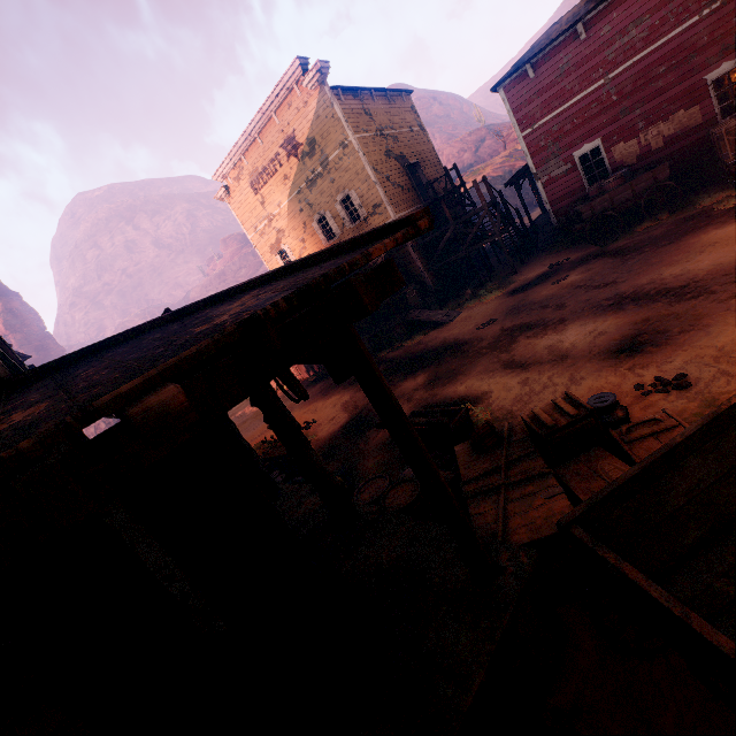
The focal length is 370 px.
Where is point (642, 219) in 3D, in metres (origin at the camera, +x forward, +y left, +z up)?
(13.54, -10.09, 5.48)

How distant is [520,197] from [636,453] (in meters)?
19.5

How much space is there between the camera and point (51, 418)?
3.99 ft

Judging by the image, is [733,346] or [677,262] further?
[677,262]

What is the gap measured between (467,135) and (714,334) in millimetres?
73903

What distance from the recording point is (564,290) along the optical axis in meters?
11.5

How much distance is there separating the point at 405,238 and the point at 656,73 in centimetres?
1681

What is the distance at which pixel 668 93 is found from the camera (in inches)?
495

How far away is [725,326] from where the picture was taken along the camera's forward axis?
5.93 meters

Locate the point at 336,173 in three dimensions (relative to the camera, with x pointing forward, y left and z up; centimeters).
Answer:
(1828, 157, 968)

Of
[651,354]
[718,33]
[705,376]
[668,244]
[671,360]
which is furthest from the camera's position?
[718,33]

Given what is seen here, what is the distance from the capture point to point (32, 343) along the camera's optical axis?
7062 cm

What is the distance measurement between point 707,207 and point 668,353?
8739 mm

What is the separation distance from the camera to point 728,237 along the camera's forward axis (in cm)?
870

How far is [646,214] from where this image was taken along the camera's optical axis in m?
12.6

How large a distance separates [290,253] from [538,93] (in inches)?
570

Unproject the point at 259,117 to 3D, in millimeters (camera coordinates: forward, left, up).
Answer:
(18609, 5496, 12649)

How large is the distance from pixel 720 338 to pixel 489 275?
41.3ft

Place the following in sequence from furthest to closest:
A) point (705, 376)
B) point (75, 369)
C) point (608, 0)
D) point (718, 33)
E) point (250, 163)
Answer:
point (250, 163)
point (608, 0)
point (718, 33)
point (705, 376)
point (75, 369)

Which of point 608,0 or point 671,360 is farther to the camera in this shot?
point 608,0

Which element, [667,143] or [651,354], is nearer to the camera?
[651,354]

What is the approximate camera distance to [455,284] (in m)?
20.1

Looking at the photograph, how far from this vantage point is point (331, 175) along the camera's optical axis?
18484 mm
